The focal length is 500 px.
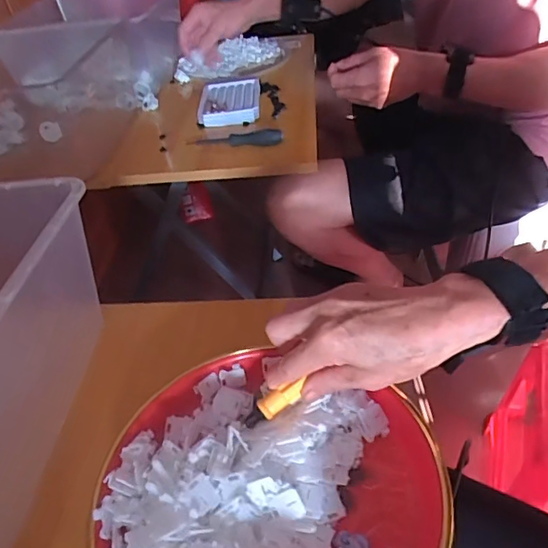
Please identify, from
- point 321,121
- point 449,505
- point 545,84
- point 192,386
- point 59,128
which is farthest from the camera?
point 321,121

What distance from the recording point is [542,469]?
560mm

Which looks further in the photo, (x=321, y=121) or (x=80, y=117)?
(x=321, y=121)

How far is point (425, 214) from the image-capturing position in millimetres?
753

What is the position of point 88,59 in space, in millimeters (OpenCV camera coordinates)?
(-317, -366, 852)

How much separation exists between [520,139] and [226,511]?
2.116ft

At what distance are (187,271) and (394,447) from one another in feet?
3.199

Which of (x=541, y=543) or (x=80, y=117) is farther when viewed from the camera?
(x=80, y=117)

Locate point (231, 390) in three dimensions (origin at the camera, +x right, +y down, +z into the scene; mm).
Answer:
(-34, 92, 393)

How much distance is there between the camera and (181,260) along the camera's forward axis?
4.057ft

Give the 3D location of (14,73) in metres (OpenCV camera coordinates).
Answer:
(-0.447, -0.345, 0.860)

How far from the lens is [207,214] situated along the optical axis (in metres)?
1.390

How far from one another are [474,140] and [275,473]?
0.584m

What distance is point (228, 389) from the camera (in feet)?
1.294

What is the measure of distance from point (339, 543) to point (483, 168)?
573mm

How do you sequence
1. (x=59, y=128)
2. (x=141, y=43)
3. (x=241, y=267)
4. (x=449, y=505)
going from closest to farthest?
(x=449, y=505), (x=59, y=128), (x=141, y=43), (x=241, y=267)

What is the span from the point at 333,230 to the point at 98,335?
0.436 m

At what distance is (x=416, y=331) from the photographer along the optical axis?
0.304 meters

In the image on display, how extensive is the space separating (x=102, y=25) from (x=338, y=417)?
0.711 metres

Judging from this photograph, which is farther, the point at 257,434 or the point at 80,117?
the point at 80,117

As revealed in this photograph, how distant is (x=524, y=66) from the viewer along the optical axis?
2.043ft

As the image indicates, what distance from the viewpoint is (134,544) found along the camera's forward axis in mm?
288

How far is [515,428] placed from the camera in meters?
0.874
